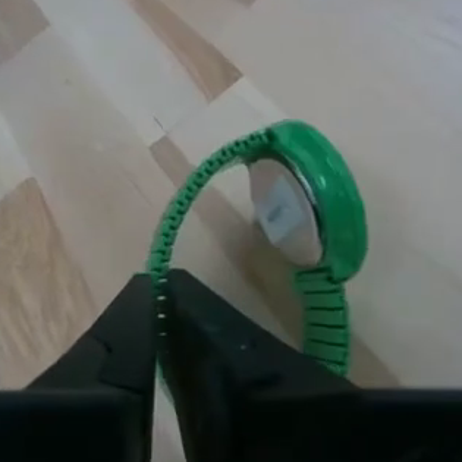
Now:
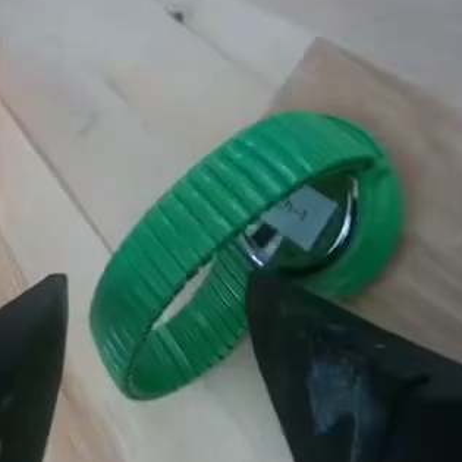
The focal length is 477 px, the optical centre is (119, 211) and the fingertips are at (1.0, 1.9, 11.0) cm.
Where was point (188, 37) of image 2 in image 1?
out of view
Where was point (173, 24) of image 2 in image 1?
out of view
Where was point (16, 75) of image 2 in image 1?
out of view
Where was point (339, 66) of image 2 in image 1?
[35, 206]
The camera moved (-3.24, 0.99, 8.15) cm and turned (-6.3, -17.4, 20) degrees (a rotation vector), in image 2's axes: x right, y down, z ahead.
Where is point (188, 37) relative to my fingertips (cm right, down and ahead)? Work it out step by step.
Same point in image 1: out of view, so can't triangulate
Depth ~ 14.9 cm
Right of the camera = (x - centre x) * depth / focal length = (188 - 119) * 14.9 / 477 = 2.2 cm
Down from the camera = (y - centre y) * depth / focal length = (37 - 211) * 14.9 / 477 = -5.4 cm
Offset = (right, down, depth) - fingertips = (2.2, -5.4, 14.9) - (1.0, 1.9, 11.0) = (1.2, -7.3, 3.9) cm
Between the fingers? no
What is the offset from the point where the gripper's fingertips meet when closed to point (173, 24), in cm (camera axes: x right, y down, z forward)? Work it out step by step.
Same point in image 1: out of view, so can't triangulate
Depth ~ 15.5 cm
Right of the camera = (x - centre x) * depth / focal length = (173 - 119) * 15.5 / 477 = 1.8 cm
Down from the camera = (y - centre y) * depth / focal length = (24 - 211) * 15.5 / 477 = -6.1 cm
Offset = (right, down, depth) - fingertips = (1.8, -6.1, 15.5) - (1.0, 1.9, 11.0) = (0.8, -8.0, 4.5) cm
Between the fingers? no
